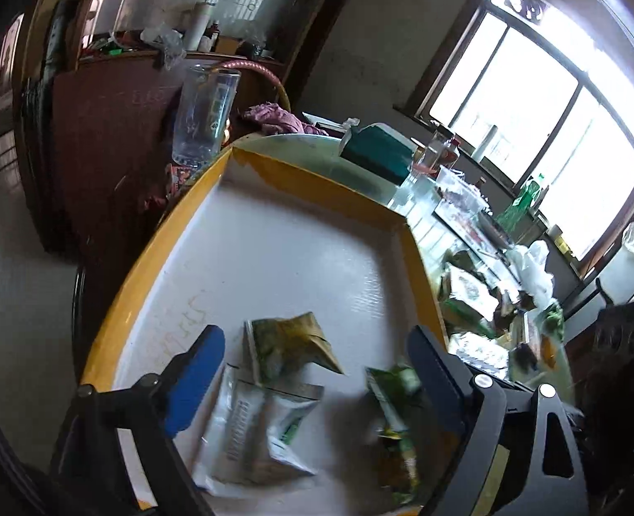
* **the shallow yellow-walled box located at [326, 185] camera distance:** 0.279 m
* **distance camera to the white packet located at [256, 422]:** 0.118 m
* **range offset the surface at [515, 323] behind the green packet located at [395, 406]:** 0.234 m
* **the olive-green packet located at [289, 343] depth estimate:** 0.148 m
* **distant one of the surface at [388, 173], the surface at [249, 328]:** the surface at [388, 173]
